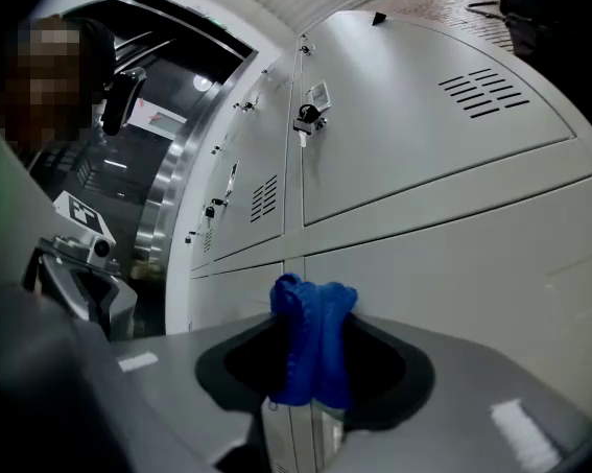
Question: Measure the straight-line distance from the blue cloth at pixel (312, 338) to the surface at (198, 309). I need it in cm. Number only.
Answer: 45.8

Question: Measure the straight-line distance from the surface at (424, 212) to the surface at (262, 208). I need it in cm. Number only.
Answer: 20.6

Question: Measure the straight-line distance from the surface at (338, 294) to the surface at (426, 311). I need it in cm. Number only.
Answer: 5.7

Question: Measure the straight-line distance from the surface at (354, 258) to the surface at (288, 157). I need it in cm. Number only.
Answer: 18.0

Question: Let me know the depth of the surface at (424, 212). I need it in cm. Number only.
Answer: 8.5

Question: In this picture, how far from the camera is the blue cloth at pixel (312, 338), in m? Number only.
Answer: 0.077

